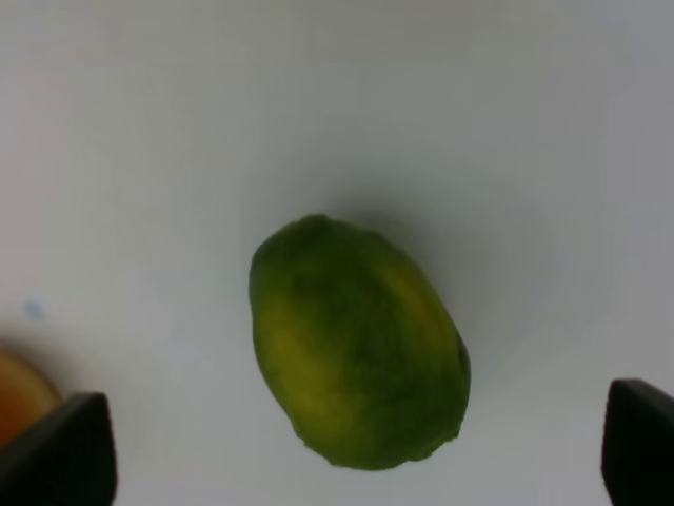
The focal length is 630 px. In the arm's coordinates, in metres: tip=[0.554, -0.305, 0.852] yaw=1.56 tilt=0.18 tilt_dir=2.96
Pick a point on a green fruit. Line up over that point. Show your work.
Green fruit: at (361, 352)
Where the gripper would land: (342, 308)
Offset right in the picture ≈ 0.006 m
Offset up in the picture ≈ -0.012 m
Picture right, in the arm's axes = (cos(yaw), sin(yaw)) = (cos(1.56), sin(1.56)) = (0.011, 1.000)
Picture up, in the arm's axes = (-sin(yaw), cos(yaw)) = (-1.000, 0.011)
Move = offset right × picture right + offset up × picture up = 0.006 × (0.011, 1.000) + (-0.012) × (-1.000, 0.011) = (0.012, 0.006) m
Goal = tip + move = (0.554, -0.305) + (0.012, 0.006) = (0.566, -0.299) m
Length of the move = √(0.012² + 0.006²) = 0.013 m
Lined up to begin with (within 0.02 m)? 0.013 < 0.02, so yes
